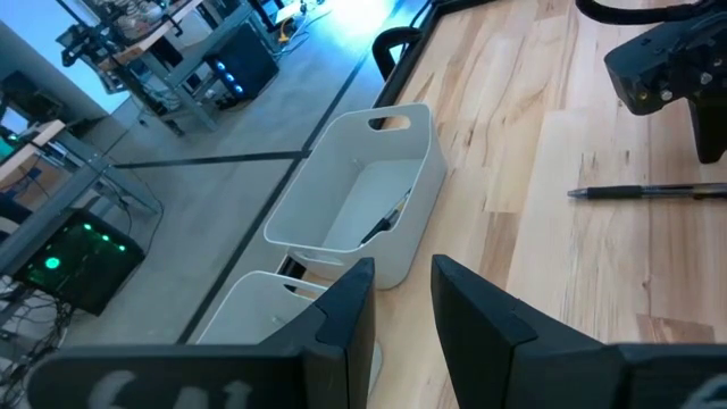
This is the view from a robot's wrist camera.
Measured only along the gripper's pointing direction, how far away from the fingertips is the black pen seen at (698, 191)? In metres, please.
The black pen seen at (698, 191): 0.180 m.
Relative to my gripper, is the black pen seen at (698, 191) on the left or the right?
Should be right.
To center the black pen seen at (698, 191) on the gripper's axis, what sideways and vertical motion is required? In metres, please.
You'd move 0.251 m to the right and 0.030 m down.
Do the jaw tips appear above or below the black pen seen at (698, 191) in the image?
The jaw tips appear below the black pen seen at (698, 191) in the image.
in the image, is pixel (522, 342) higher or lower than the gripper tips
In the image, pixel (522, 342) appears lower than the gripper tips.
